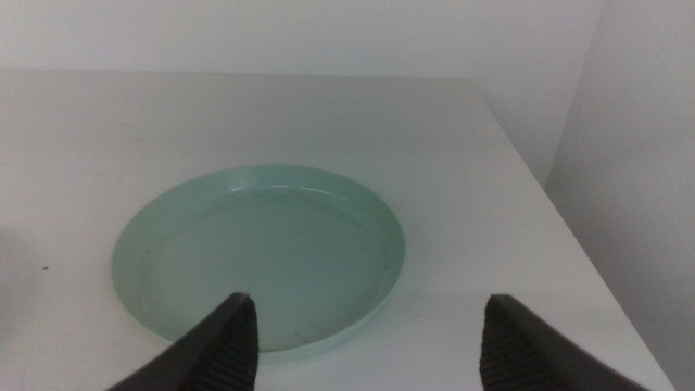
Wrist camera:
How far should you strafe to line up with the green bowl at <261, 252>, in centimeters? -> left by 6.6
What's the depth to the green bowl, in centimeters? Leave out the unit. -> 34.1
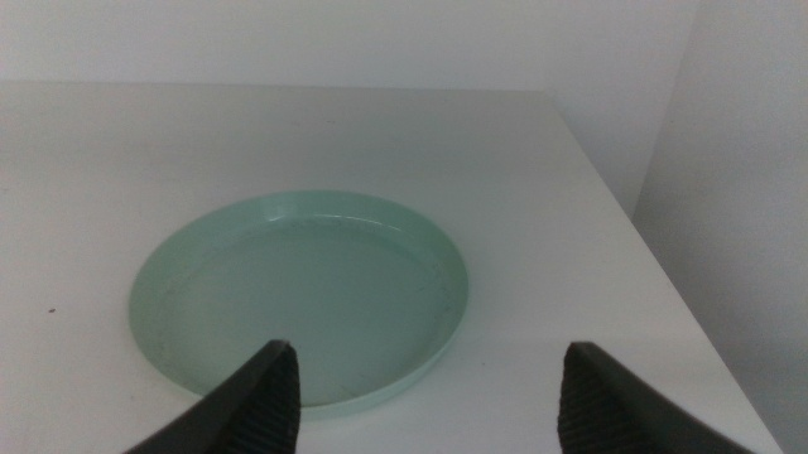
How far should you strafe to line up with the mint bowl at <297, 296>, in centimeters? -> left by 6.9
What's the depth to the mint bowl at <297, 296>, in centimeters? Leave out the unit. -> 33.8
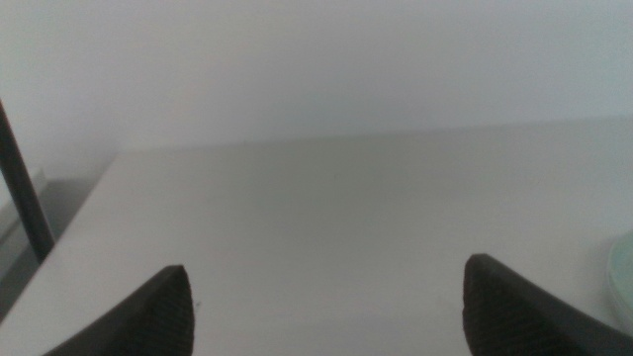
How far should you strafe to line up with the dark thin post, in centimeters? -> left by 26.9
What's the depth to the dark thin post, in centimeters? Leave out the unit. -> 40.6
